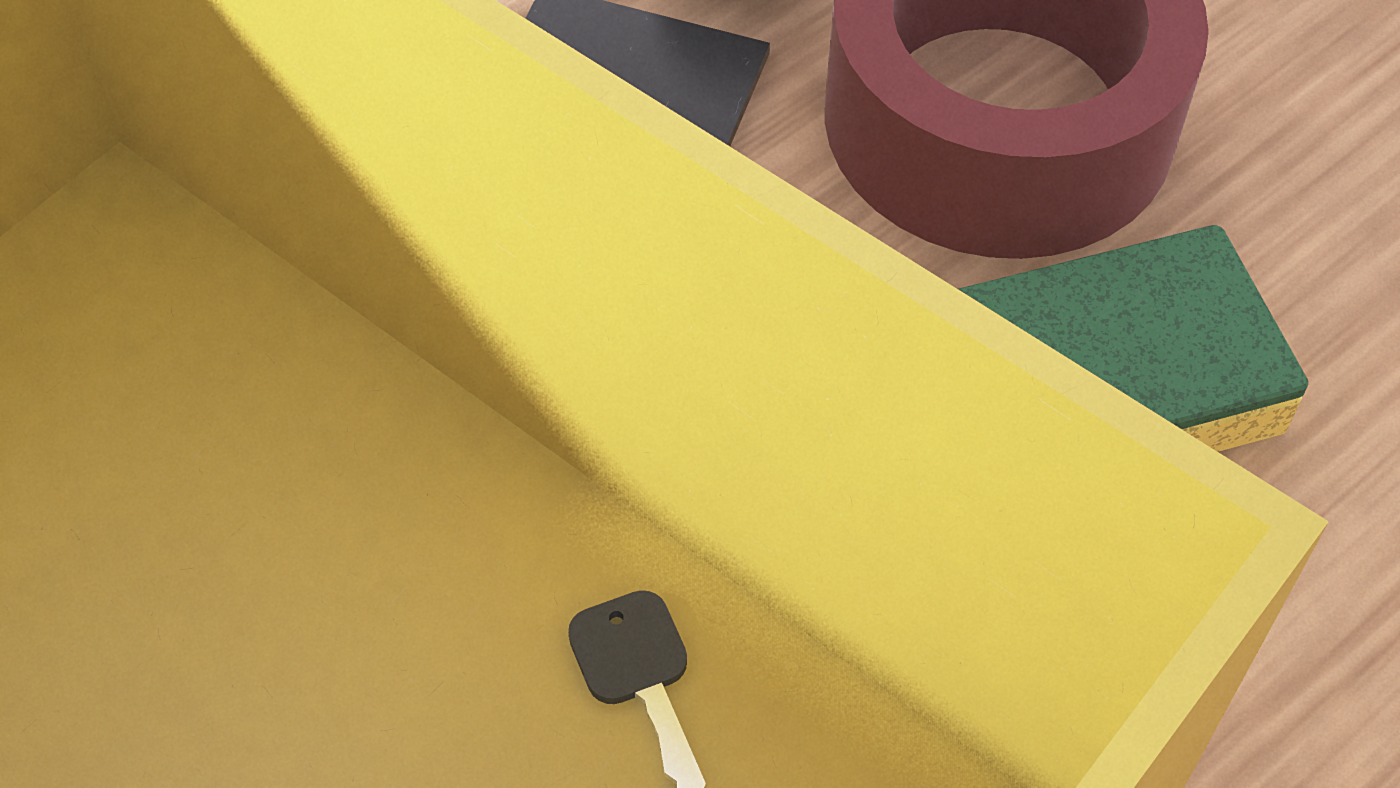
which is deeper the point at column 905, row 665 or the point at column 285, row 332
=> point at column 285, row 332
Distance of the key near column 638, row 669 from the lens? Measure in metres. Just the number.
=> 0.536
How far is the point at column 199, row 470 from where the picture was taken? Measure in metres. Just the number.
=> 0.572
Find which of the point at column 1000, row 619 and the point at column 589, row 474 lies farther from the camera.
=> point at column 589, row 474
